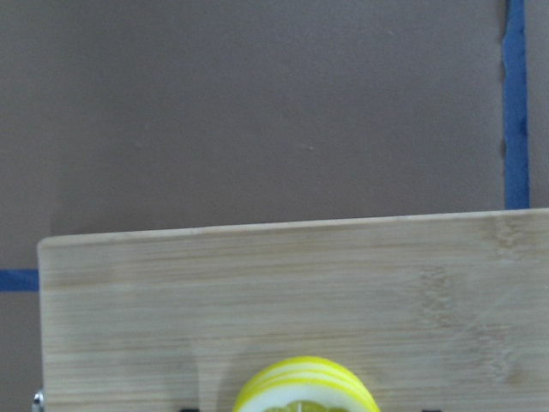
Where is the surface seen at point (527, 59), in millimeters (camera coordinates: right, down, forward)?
(110, -63, 173)

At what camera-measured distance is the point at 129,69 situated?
0.182 metres

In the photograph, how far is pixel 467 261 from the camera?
0.156 metres

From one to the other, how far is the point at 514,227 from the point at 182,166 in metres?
0.141

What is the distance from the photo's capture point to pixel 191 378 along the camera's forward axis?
0.525 ft

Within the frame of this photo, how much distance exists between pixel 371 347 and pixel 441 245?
0.160 ft

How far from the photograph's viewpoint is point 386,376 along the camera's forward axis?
0.515 feet

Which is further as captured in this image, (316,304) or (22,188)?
(22,188)

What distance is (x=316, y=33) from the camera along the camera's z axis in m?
0.178

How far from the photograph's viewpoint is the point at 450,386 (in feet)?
0.511

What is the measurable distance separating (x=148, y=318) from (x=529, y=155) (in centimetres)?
17.6

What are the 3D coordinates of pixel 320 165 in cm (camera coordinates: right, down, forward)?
(2.0, -1.8, 17.8)

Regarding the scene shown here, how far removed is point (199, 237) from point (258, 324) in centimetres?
4.2

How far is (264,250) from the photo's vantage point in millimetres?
159

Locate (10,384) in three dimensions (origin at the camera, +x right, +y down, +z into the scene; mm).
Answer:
(-123, 83, 182)

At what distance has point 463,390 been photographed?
0.156m

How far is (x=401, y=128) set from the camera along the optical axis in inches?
6.94

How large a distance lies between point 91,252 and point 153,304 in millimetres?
33

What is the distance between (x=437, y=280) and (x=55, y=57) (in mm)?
195

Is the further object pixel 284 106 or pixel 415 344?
pixel 284 106
